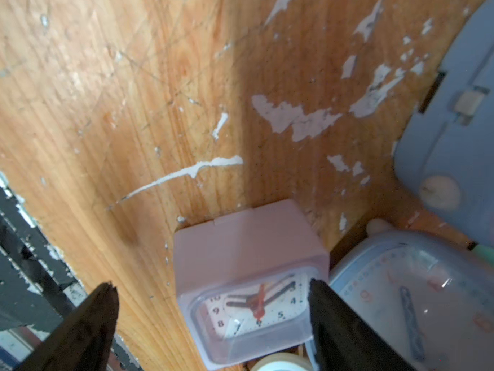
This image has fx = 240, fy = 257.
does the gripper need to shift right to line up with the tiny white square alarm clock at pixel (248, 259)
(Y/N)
Y
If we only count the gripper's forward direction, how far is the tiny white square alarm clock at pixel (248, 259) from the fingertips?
0.005 m in the pointing direction.
